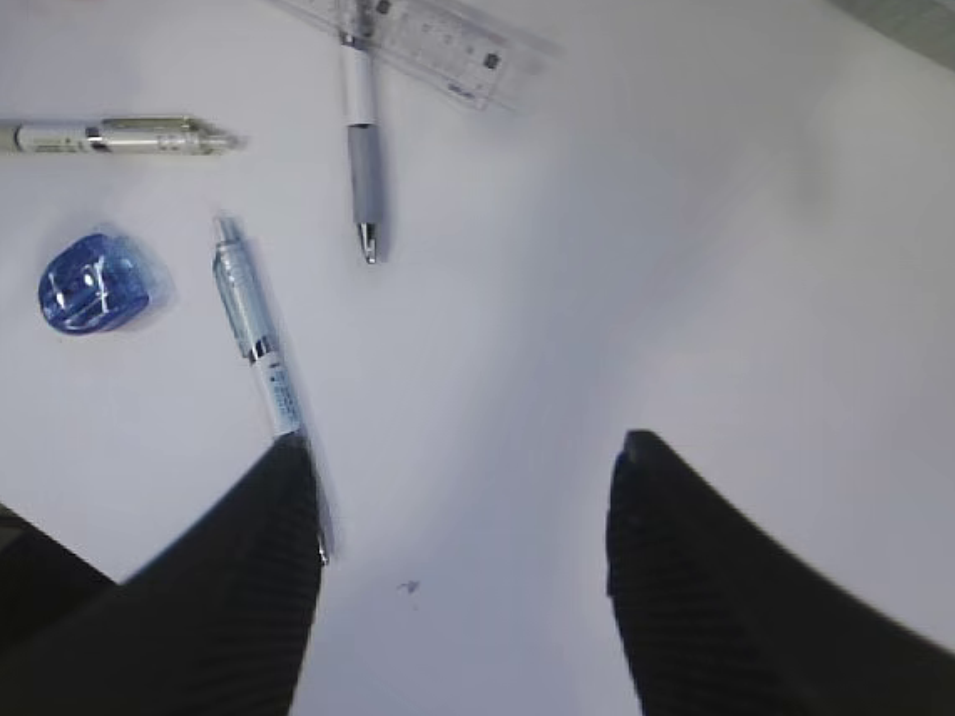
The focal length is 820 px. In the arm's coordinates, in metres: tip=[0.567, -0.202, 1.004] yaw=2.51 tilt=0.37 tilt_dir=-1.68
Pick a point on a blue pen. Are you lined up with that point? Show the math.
Blue pen: at (261, 358)
Spot straight below the gripper: (547, 294)
Offset right in the image ≈ -0.116 m
Offset up in the image ≈ -0.028 m
Image right, in the arm's axes = (cos(yaw), sin(yaw)) = (cos(2.51), sin(2.51)) = (-0.807, 0.590)
Image up, in the arm's axes = (-sin(yaw), cos(yaw)) = (-0.590, -0.807)
Move = offset right · image right + offset up · image up = -0.116 · (-0.807, 0.590) + (-0.028) · (-0.590, -0.807) = (0.110, -0.046) m
New position = tip + move = (0.567, -0.202) + (0.110, -0.046) = (0.677, -0.248) m
Distance to move = √(0.110² + (-0.046)²) = 0.119 m
Lined up (within 0.02 m)? 0.119 ≥ 0.02, so no
